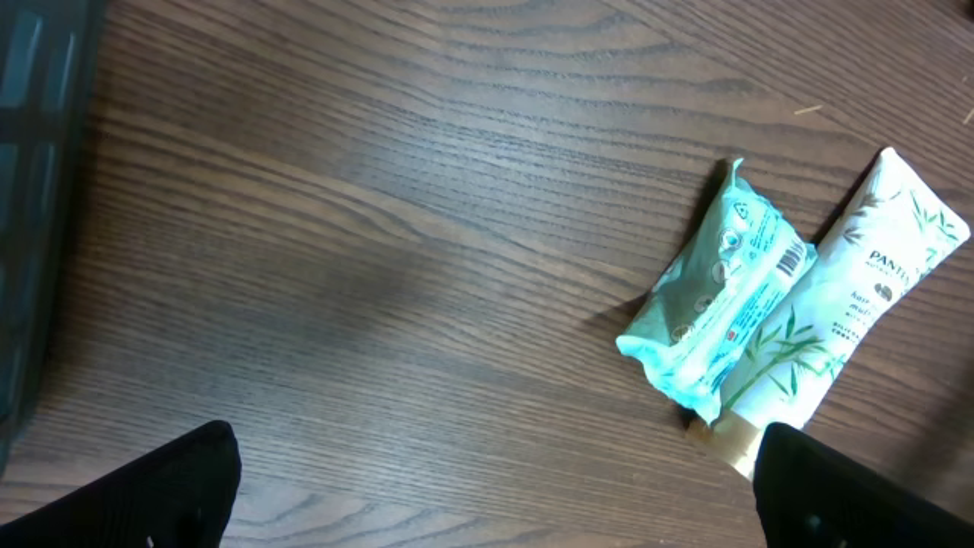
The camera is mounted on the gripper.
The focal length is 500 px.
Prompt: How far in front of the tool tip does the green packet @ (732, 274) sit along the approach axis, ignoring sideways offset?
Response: 16.3 centimeters

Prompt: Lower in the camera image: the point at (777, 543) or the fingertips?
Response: the point at (777, 543)

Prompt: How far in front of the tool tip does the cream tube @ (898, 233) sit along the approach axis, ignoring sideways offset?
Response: 20.0 centimeters

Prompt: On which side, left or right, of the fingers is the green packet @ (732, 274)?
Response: right

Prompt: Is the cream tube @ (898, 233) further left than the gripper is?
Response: no

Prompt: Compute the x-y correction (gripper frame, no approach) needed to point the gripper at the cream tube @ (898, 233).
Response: right 24.3 centimeters, down 3.3 centimeters

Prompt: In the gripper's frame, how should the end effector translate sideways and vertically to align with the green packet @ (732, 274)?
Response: right 12.9 centimeters, down 4.2 centimeters

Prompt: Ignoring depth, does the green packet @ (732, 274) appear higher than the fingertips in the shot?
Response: yes

